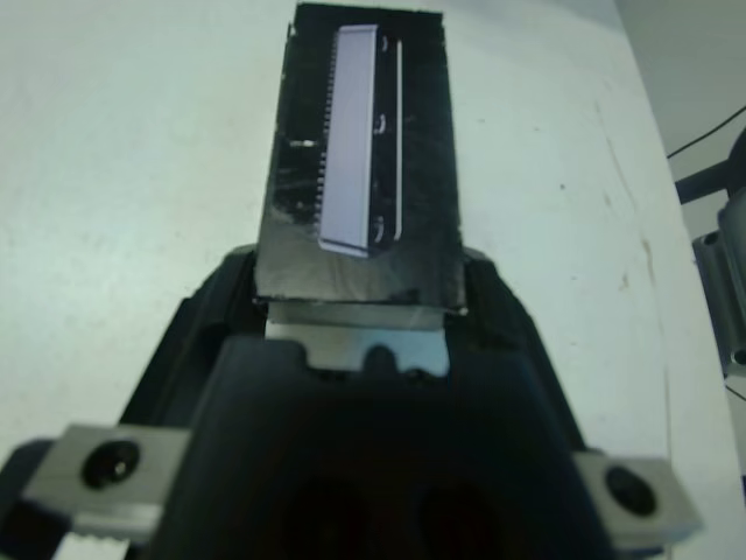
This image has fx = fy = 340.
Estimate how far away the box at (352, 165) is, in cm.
9.7
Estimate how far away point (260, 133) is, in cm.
15.3
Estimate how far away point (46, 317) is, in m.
0.111
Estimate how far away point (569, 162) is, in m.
0.200
